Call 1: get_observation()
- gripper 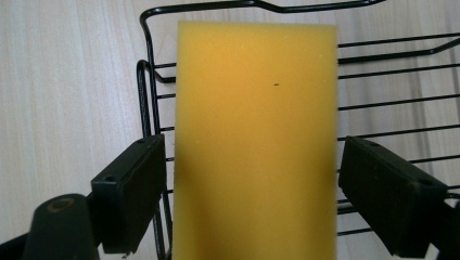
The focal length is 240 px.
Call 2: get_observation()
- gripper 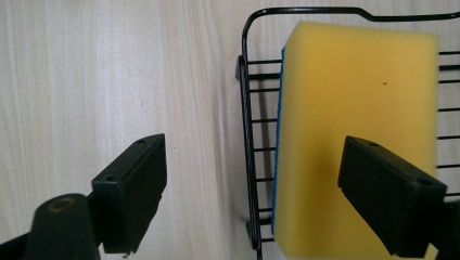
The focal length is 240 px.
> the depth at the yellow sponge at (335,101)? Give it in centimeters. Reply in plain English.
11.1 cm, roughly.
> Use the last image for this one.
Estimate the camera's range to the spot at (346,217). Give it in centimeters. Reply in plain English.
Depth: 11.0 cm.
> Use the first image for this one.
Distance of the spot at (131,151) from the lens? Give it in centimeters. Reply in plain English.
Depth: 7.7 cm.
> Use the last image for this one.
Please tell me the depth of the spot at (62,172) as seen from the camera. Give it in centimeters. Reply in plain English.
Maybe 16.6 cm.
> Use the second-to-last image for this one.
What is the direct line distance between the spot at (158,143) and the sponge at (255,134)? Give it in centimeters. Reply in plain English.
approx 3.9 cm
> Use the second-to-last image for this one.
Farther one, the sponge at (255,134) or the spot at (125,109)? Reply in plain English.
The spot at (125,109), it's more distant.
